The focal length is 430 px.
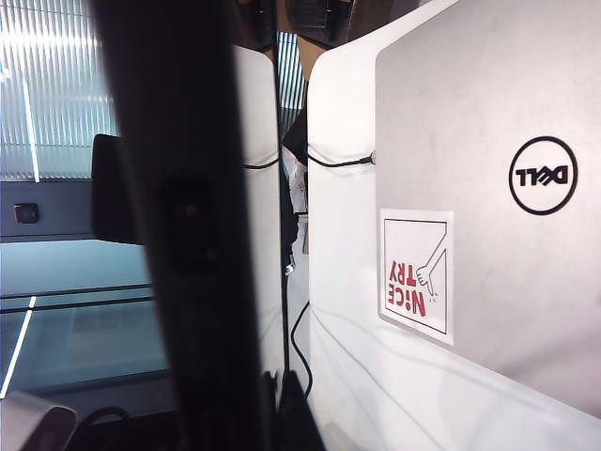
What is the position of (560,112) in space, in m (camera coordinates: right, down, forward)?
(0.124, -0.054, 0.208)

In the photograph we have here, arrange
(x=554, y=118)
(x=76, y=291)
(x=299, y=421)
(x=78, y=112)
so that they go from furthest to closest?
(x=76, y=291)
(x=78, y=112)
(x=554, y=118)
(x=299, y=421)

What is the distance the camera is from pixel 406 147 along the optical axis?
32.6 centimetres

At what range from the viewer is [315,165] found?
21.34 inches

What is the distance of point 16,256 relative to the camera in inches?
110.72

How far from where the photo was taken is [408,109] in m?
0.32

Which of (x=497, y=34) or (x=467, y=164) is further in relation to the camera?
(x=467, y=164)

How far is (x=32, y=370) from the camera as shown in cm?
297.0

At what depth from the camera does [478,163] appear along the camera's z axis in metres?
0.26

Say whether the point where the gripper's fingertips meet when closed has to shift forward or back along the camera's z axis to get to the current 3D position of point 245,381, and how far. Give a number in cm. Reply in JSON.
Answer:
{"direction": "back", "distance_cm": 2.8}

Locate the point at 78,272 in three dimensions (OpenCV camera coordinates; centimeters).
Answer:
(-160.2, 33.7, 302.1)

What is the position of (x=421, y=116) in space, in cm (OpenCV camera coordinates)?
(8.3, -7.8, 30.8)

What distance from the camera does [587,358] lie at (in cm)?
20.0

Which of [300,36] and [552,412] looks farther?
[300,36]

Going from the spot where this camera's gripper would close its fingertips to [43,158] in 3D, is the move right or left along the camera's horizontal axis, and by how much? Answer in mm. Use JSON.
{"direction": "left", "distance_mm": 1334}

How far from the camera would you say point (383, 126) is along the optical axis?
35.5cm

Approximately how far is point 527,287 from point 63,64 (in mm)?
2385

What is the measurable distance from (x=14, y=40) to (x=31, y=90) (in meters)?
0.23

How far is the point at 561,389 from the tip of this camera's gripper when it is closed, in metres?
0.19

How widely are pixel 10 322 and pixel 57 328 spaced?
1.002 feet

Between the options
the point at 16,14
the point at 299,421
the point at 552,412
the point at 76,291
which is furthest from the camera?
the point at 76,291

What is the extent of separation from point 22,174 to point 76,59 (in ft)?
2.12

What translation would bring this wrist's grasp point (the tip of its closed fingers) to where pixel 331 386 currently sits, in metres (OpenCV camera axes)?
(0.040, 0.158, 0.418)

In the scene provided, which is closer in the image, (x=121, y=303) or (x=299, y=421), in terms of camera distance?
(x=299, y=421)

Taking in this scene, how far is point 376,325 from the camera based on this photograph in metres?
0.41

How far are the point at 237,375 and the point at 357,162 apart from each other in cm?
37.8

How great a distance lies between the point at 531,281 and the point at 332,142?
30.6 centimetres
